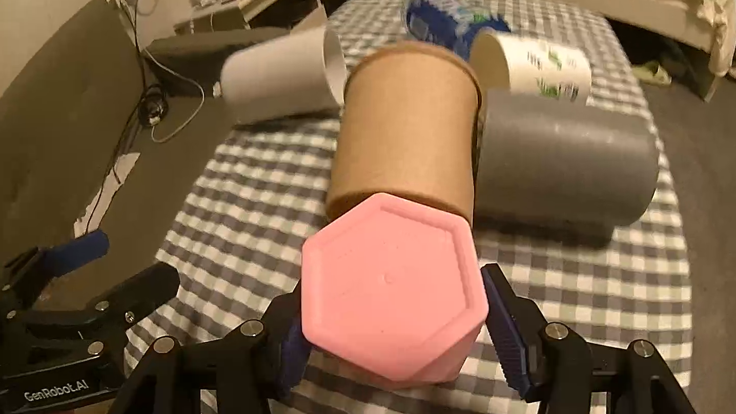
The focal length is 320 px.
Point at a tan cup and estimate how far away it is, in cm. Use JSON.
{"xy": [411, 97], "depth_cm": 14.8}
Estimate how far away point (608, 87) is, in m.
0.250
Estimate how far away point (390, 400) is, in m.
0.134
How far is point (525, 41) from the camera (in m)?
0.192
